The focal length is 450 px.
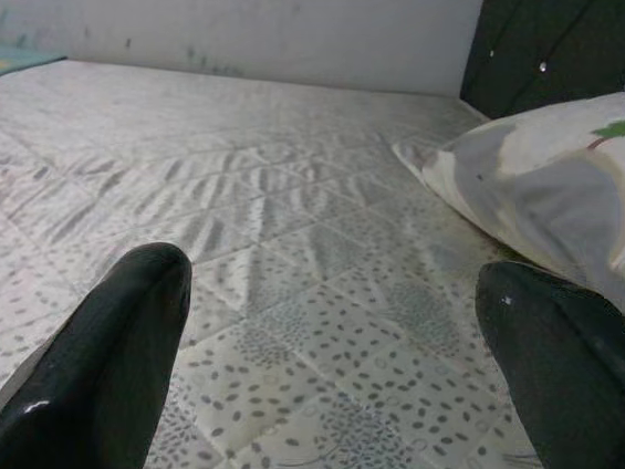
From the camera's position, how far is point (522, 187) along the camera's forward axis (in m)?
0.488

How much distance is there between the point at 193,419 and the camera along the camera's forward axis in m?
0.299

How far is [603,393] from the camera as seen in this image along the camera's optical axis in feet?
0.211

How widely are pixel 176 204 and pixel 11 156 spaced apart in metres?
0.291

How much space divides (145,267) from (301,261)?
40.9 cm

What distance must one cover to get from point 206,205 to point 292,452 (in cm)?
37.0

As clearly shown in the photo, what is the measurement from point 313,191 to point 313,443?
42.5cm

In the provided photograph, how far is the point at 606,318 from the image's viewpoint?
0.070m

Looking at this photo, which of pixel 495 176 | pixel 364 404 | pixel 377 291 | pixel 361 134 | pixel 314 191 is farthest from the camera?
pixel 361 134

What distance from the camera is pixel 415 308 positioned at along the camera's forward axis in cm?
44.2

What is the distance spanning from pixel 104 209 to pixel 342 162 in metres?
0.408

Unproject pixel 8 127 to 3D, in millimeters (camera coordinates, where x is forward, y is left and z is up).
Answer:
(766, 517, 182)

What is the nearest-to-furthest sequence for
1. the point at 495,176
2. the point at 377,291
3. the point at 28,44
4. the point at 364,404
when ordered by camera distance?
the point at 364,404, the point at 377,291, the point at 495,176, the point at 28,44

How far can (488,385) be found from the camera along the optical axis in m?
0.362

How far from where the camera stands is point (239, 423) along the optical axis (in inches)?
11.81

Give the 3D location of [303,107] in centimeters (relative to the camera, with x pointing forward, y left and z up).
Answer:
(110.5, 2.1, 30.8)

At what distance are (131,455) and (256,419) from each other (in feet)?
0.819

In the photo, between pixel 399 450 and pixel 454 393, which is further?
pixel 454 393

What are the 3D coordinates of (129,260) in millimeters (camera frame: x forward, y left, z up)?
(87, 35, -5)

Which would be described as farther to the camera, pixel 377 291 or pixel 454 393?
pixel 377 291

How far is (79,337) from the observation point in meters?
0.065

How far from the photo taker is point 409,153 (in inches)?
35.12

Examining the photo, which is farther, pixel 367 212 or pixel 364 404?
pixel 367 212
